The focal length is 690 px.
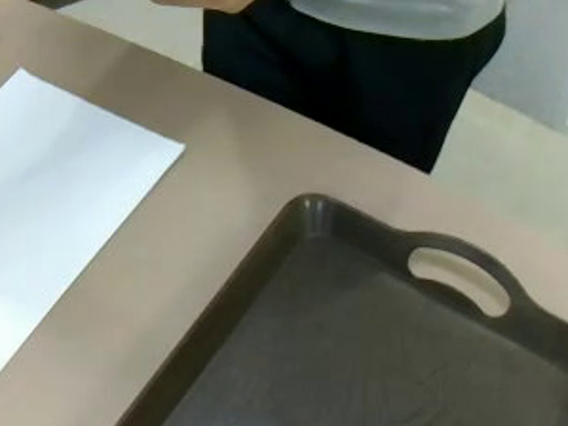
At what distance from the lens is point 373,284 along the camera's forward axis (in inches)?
20.34

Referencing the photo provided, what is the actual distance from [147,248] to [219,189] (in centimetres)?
8.0

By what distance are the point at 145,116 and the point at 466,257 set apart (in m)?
0.311

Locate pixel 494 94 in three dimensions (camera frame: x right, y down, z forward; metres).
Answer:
(0.611, -0.350, 1.916)

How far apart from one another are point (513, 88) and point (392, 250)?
5.162 feet

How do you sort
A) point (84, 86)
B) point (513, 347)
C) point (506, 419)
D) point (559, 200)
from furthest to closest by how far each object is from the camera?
point (559, 200) → point (84, 86) → point (513, 347) → point (506, 419)

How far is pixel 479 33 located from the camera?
0.727 meters

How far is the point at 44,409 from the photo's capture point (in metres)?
0.461

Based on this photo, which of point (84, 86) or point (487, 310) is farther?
point (84, 86)

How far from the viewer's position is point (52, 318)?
0.503 metres

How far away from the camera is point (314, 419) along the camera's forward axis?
17.97 inches

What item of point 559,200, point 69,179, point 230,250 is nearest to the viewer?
point 230,250

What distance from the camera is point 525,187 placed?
5.681 ft

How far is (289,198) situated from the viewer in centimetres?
56.9

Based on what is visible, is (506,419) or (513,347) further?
(513,347)

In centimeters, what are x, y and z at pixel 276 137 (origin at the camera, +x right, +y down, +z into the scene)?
(-0.6, -6.6, 60.5)

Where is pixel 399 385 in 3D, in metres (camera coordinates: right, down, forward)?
(0.083, 0.120, 0.470)

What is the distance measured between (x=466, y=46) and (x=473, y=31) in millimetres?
28

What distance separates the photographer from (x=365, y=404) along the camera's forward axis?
0.463 meters

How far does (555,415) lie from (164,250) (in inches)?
12.83

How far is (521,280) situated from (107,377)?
0.329m

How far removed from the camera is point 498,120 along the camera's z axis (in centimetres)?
185.9

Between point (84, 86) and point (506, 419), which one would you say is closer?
point (506, 419)
